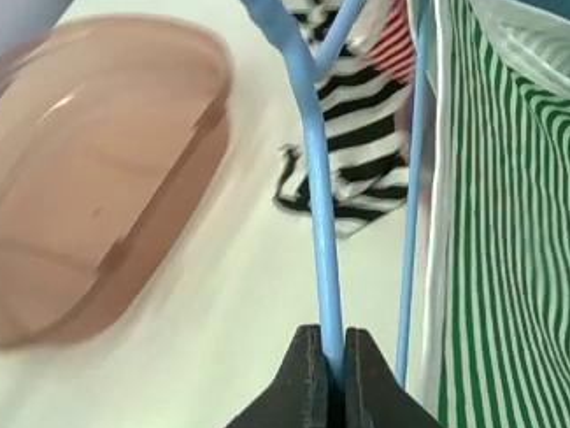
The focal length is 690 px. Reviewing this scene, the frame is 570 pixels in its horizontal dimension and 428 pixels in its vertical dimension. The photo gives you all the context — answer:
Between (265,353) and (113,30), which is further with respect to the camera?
(113,30)

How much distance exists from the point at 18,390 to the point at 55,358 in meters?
0.047

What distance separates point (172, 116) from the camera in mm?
880

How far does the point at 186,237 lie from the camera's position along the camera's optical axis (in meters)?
0.775

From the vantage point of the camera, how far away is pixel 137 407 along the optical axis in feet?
2.199

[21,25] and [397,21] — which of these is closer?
[397,21]

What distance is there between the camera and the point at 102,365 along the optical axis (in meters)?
0.711

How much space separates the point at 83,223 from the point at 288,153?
0.873 ft

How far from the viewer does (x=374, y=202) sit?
0.702 metres

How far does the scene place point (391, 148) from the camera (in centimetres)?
70.8

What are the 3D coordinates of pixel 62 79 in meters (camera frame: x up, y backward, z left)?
(0.172, -0.918, 0.284)

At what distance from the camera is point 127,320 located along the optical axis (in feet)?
2.410

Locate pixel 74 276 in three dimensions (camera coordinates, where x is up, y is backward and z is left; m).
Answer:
(-0.071, -0.791, 0.235)

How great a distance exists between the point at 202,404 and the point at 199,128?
27.1 centimetres

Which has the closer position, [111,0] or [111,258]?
[111,258]

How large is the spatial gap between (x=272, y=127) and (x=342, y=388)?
2.432 ft

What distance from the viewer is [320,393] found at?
100mm
